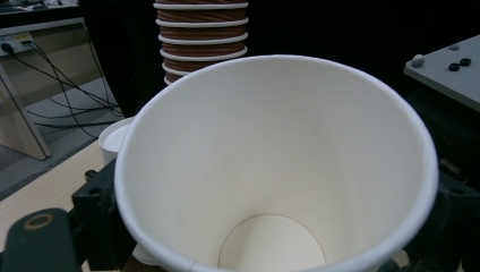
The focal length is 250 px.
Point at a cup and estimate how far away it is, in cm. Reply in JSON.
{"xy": [277, 170], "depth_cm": 14.3}
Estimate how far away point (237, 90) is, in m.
0.116
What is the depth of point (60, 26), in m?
1.350
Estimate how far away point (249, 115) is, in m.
0.126
